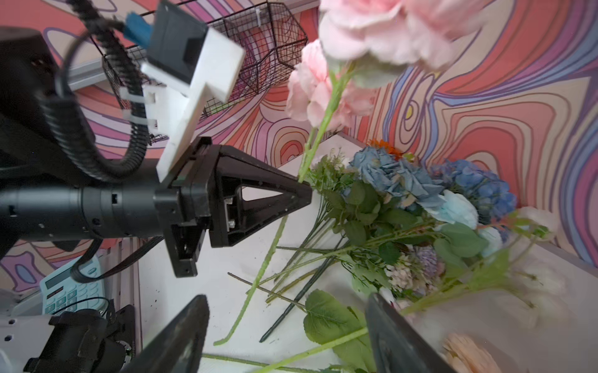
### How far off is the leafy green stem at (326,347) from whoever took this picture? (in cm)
Approx. 30.2 cm.

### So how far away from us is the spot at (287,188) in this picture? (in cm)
Approx. 17.2 cm.

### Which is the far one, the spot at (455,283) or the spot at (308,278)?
The spot at (308,278).

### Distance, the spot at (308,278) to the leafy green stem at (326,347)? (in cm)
Approx. 13.0 cm.

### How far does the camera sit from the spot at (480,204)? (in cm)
Approx. 39.4 cm.

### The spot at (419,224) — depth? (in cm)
Approx. 34.0 cm.

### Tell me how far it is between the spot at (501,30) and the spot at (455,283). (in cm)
Approx. 39.1 cm.

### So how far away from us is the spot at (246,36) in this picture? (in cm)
Approx. 49.4 cm.

